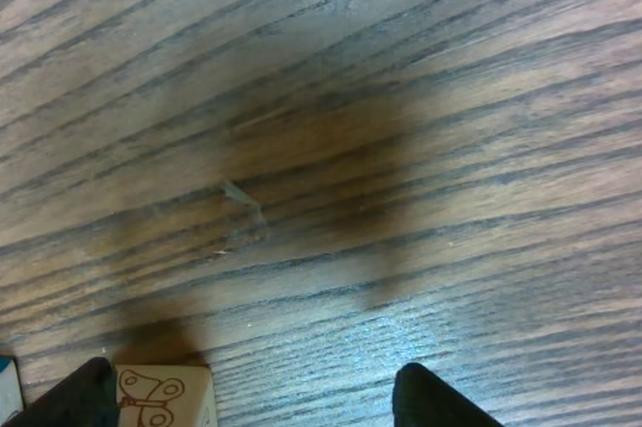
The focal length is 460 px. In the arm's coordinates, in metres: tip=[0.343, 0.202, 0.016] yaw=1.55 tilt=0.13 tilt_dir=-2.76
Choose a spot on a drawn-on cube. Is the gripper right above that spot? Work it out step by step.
Drawn-on cube: pixel (166, 394)
Where the gripper would land: (271, 327)
Offset right in the picture ≈ -0.026 m
Offset up in the picture ≈ -0.014 m
Picture right, in the arm's axes = (cos(yaw), sin(yaw)) = (cos(1.55), sin(1.55)) = (0.021, 1.000)
Picture up, in the arm's axes = (-sin(yaw), cos(yaw)) = (-1.000, 0.021)
Move = offset right · picture right + offset up · picture up = -0.026 · (0.021, 1.000) + (-0.014) · (-1.000, 0.021) = (0.013, -0.026) m
New position = tip + move = (0.343, 0.202) + (0.013, -0.026) = (0.356, 0.176) m
Length of the move = √(0.013² + (-0.026)²) = 0.029 m
Lined up (within 0.02 m)? 0.029 ≥ 0.02, so no
